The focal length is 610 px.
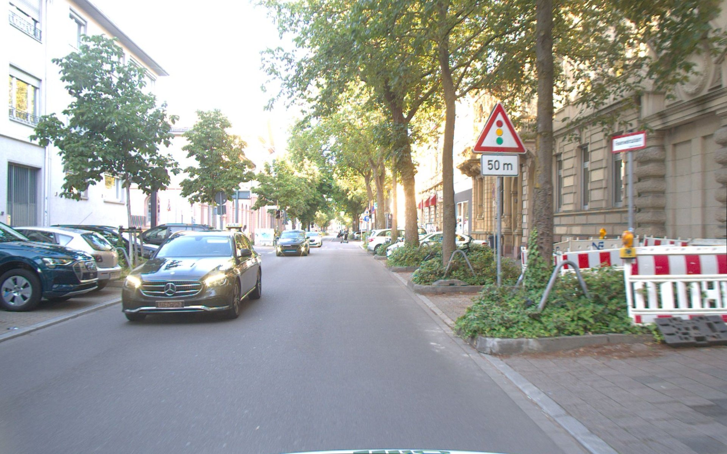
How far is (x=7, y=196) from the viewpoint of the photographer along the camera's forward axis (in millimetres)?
21032

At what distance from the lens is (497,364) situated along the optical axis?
23.8ft

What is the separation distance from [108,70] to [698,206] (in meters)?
15.6

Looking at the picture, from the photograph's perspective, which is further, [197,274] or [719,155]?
[719,155]

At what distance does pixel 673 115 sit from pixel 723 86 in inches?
76.0

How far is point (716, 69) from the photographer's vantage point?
45.8 feet

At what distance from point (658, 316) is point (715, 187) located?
8.08 m

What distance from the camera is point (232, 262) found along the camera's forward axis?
10.8m

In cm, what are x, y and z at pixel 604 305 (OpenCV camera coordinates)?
(303, 101, 790)

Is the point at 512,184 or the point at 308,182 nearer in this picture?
the point at 512,184

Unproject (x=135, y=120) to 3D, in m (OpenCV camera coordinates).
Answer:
(-5.91, -2.47, 15.44)

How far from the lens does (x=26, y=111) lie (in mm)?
23344

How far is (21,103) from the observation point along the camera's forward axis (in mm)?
22654

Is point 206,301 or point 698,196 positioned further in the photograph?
point 698,196

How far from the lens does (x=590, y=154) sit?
21.4 m

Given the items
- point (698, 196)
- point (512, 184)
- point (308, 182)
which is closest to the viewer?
point (698, 196)

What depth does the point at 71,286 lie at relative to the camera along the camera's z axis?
11.3 metres

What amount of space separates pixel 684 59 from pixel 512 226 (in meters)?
21.8

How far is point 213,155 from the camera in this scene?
28715 mm

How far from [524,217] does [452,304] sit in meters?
15.4

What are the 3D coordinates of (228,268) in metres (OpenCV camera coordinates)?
(-2.39, 0.73, 10.36)

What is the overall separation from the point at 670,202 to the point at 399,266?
9.22m

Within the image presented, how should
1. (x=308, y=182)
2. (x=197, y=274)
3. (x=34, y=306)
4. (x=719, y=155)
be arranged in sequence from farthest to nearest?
(x=308, y=182), (x=719, y=155), (x=34, y=306), (x=197, y=274)
